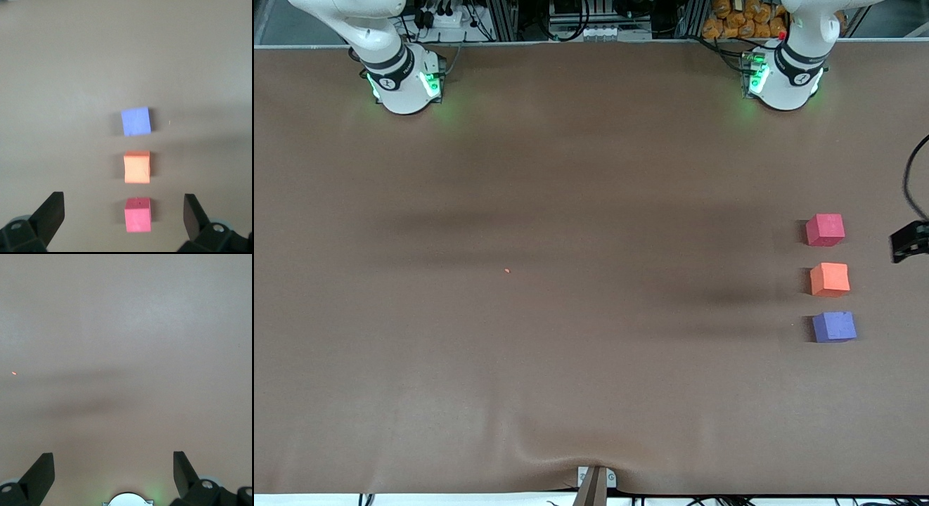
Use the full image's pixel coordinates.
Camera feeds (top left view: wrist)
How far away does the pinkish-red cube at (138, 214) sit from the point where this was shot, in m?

0.490 m.

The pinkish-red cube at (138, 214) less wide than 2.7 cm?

No.

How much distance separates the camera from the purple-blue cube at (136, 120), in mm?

463 mm.

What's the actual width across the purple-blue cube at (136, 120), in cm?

6.3 cm.

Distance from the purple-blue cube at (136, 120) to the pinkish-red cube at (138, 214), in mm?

226 mm.

